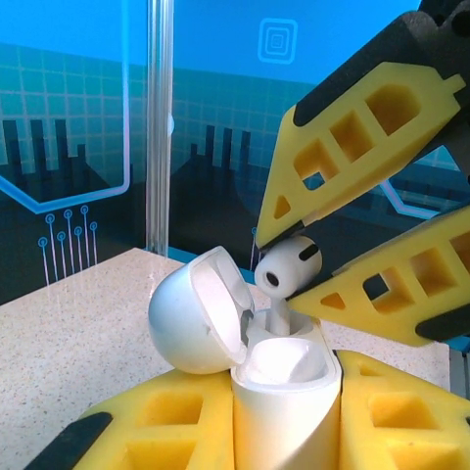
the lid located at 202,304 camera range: 69 millimeters
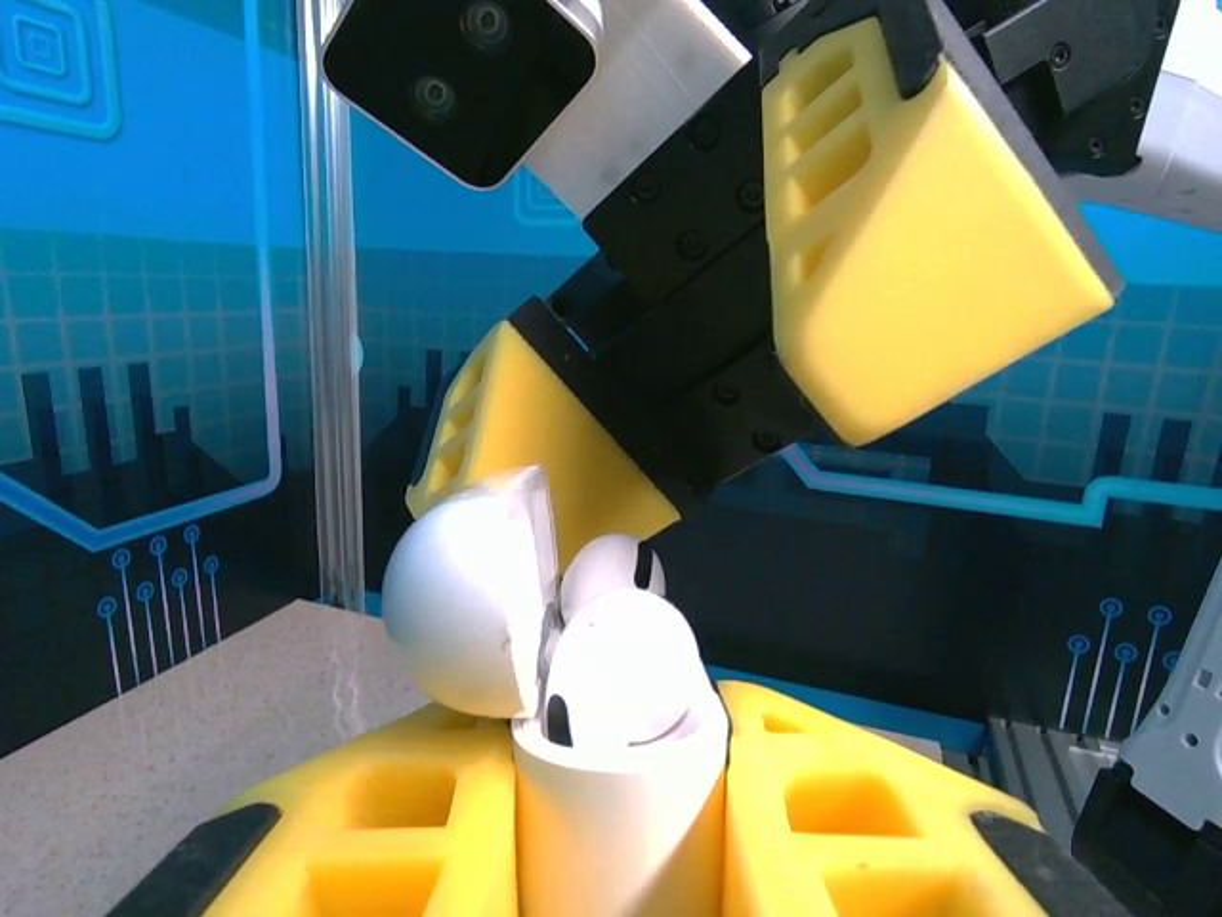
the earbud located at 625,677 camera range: 70 millimeters
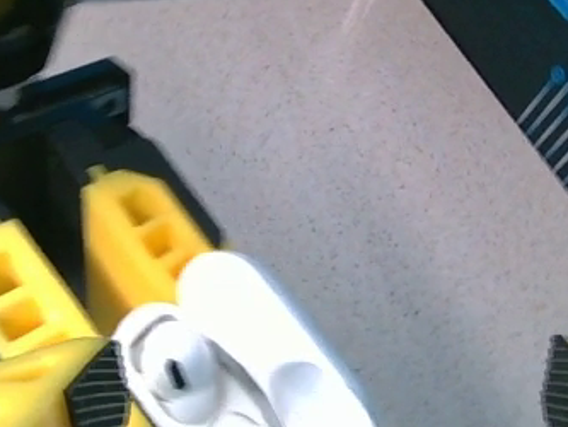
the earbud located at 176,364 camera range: 147 millimeters
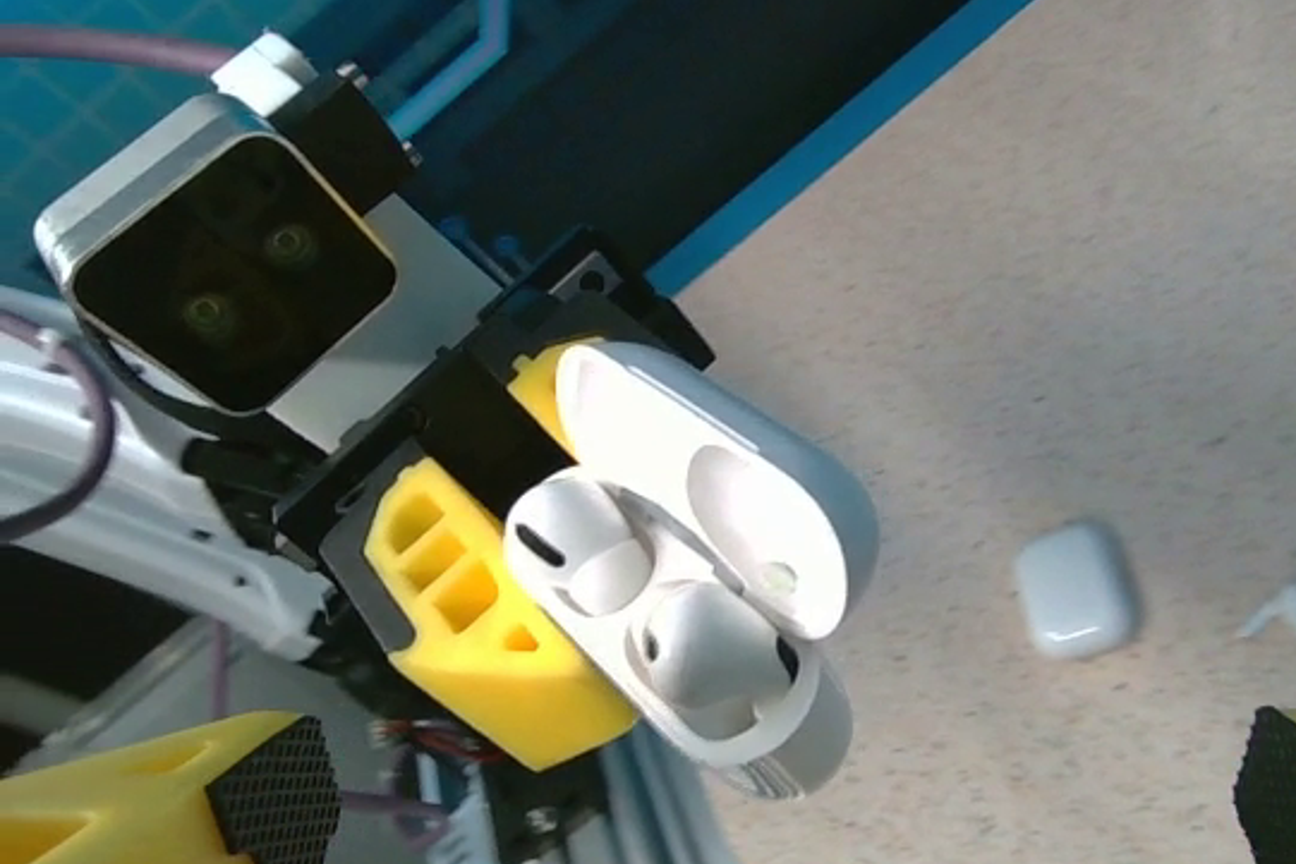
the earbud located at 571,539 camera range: 128 millimeters
